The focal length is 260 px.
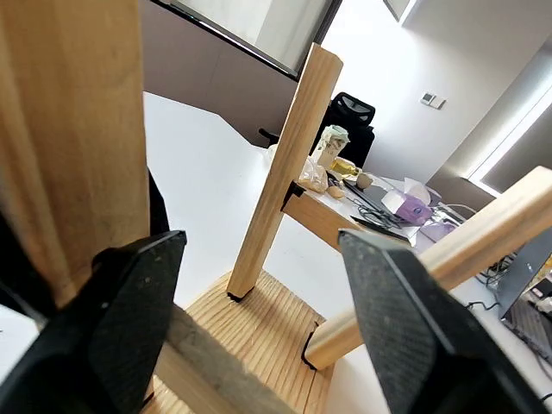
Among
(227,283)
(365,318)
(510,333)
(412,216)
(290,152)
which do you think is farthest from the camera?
(412,216)

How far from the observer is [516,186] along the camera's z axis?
135mm

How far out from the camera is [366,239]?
0.084 m

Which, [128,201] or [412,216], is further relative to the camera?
[412,216]

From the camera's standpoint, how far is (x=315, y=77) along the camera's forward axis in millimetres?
158

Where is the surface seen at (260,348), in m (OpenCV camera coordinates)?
(-0.008, 0.100, 0.206)

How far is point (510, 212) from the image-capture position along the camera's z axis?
0.128 m

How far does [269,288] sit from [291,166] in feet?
0.437

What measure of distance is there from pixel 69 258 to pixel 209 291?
0.158 m

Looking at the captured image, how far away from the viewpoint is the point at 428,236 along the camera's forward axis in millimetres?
694

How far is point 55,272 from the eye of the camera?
2.94 inches

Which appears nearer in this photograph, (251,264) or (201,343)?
(201,343)

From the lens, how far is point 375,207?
2.289ft

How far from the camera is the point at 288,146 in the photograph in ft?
0.584

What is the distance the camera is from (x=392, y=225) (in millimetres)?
649

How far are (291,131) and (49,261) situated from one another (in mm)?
145

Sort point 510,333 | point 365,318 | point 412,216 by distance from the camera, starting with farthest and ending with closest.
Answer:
1. point 412,216
2. point 510,333
3. point 365,318

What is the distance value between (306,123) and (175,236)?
12.0cm

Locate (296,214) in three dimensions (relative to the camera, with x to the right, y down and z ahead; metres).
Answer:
(0.019, -0.006, 0.199)

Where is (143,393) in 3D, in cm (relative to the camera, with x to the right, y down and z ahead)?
(-3.5, 4.7, 7.2)

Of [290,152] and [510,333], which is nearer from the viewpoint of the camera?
[290,152]

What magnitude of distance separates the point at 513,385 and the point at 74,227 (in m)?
0.105

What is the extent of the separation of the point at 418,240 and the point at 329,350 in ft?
1.794
